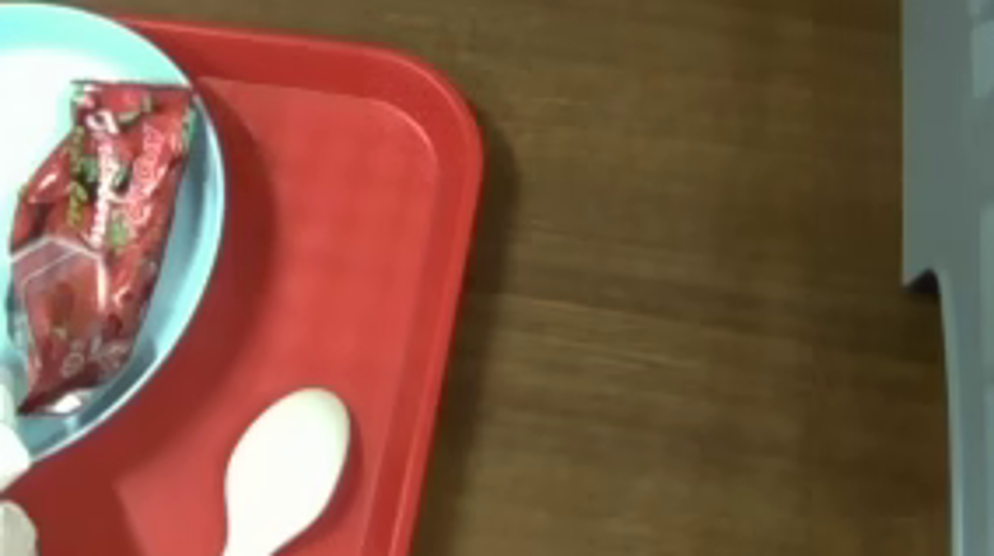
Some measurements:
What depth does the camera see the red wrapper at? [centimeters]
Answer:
About 38.0 centimetres.
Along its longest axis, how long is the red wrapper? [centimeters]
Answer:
About 11.4 centimetres.
